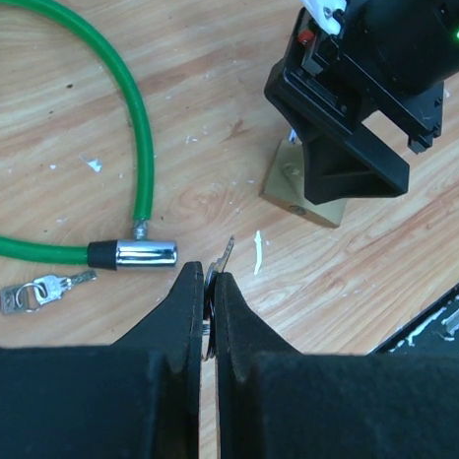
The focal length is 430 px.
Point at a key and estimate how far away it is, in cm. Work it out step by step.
Position in the image: (55, 284)
Edge pixels: (35, 294), (93, 270)
Apparent size = √((93 - 35)² + (294 - 270)²) = 63 px
Physical size ≈ 3.9 cm
Depth = focal length · physical size / apparent size = 430 · 3.9 / 63 = 26.6 cm
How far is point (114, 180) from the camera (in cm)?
30.9
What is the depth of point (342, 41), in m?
0.20
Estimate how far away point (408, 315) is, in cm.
34.0
